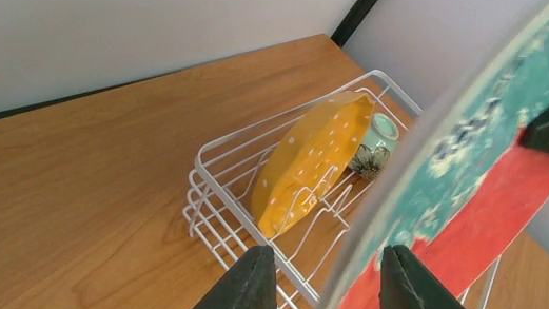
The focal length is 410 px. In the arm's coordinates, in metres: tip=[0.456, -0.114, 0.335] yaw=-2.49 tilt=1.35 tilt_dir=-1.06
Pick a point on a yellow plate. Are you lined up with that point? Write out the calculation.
Yellow plate: pixel (283, 176)
Spot straight below the gripper: below the image
Gap right in the image ≈ 0.068 m
Gap up in the image ≈ 0.210 m
Image right, in the arm's axes = (cos(yaw), sin(yaw)) = (cos(-2.49), sin(-2.49)) = (-0.795, -0.606)
Image up, in the arm's axes = (-sin(yaw), cos(yaw)) = (0.606, -0.795)
Move = gap right · image right + gap up · image up = 0.068 · (-0.795, -0.606) + 0.210 · (0.606, -0.795) = (0.073, -0.208) m
Goal = tip + move = (0.456, -0.114) + (0.073, -0.208) = (0.529, -0.322) m
Length of the move = √(0.073² + (-0.208)²) = 0.220 m
Lined up (within 0.02 m)? 0.220 ≥ 0.02, so no
